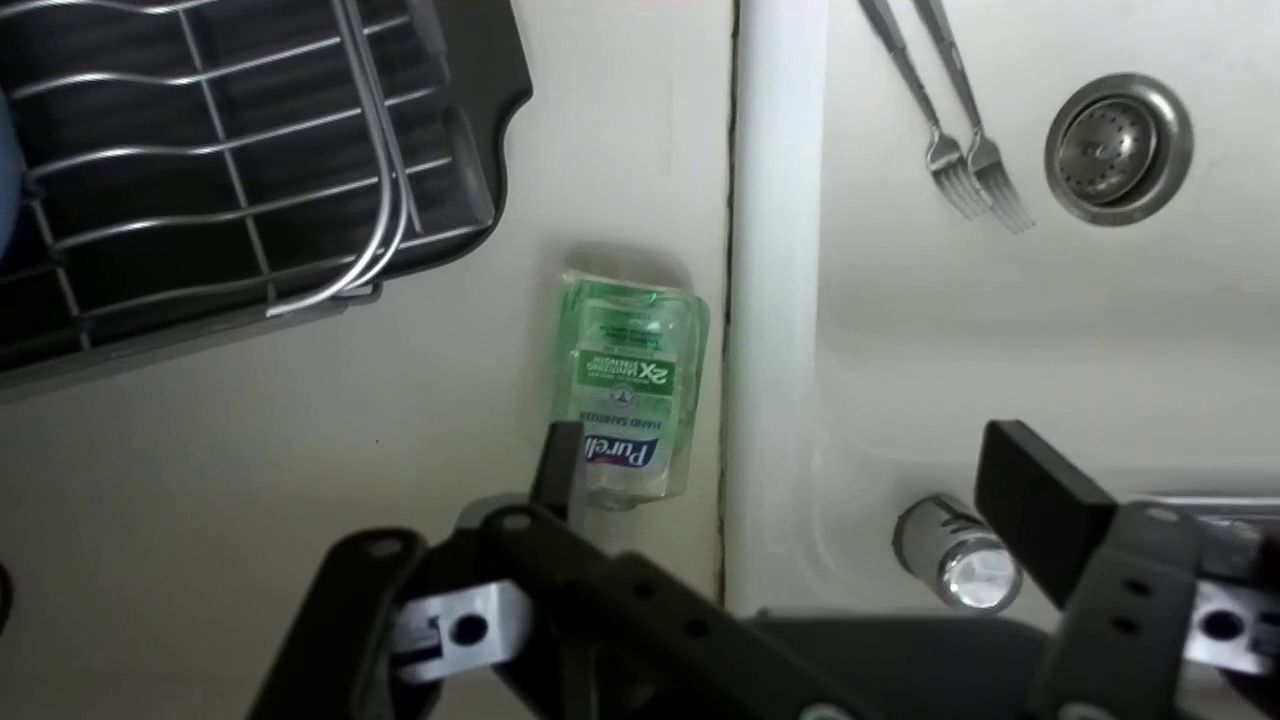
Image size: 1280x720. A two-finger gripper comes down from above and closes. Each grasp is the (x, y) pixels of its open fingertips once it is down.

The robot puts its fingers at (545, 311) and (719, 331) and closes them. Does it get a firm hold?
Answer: Yes

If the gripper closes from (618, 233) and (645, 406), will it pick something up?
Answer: No

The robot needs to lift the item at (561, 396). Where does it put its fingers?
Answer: [[538, 386], [714, 400]]

